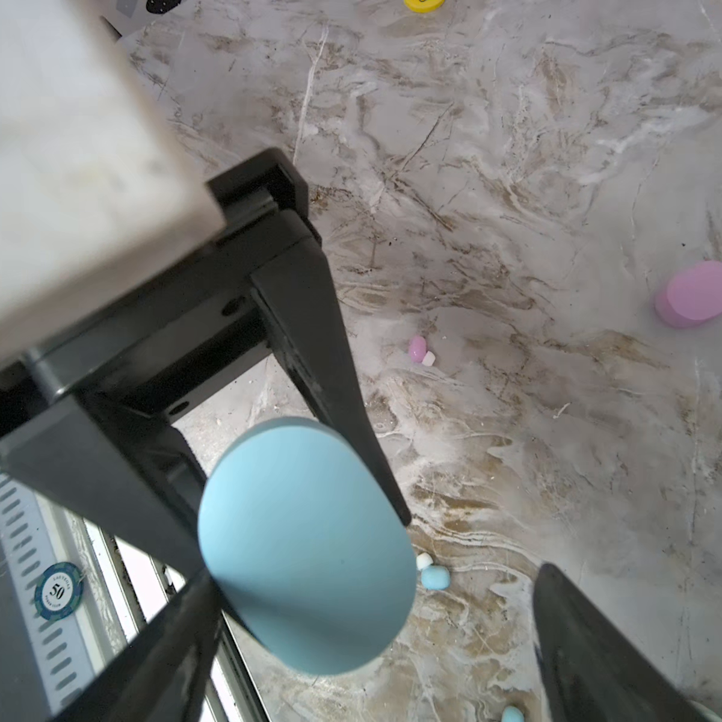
Question: In camera depth, does carrying the case @ <309, 549> to the pink earbud @ <417, 349> take it farther from the lens or closer to the lens?
Answer: farther

Question: Please indicate whether the robot's gripper is to the left or right of the blue earbud @ <432, 576> in the image.
Answer: left

Question: In the camera image, which side of the case @ <309, 549> is the gripper on: left or right?
Answer: right

Question: left or right: which way must the pink earbud @ <417, 349> be moved to line up with the gripper?
Answer: left

Question: relative to the blue earbud @ <432, 576>, is the pink earbud @ <417, 349> down or up in the photo
Answer: up

Question: Avoiding the case @ <309, 549>: gripper up or down in frame?
Answer: down

Question: In this wrist-camera image, is the case @ <309, 549> closer to the camera than the blue earbud @ <432, 576> or farther from it?
Answer: closer

